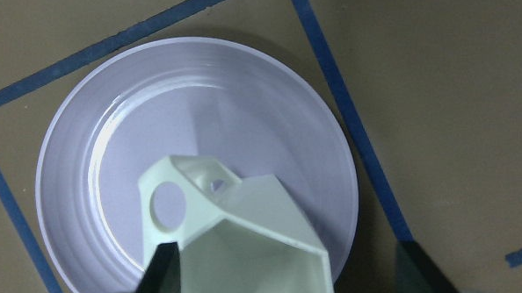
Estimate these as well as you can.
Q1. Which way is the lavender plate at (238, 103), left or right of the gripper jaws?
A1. Left.

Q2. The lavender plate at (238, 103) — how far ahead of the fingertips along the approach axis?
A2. 4.2 in.

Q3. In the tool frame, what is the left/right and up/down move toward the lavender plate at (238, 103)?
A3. Left by 1.0 in / up by 1.9 in.

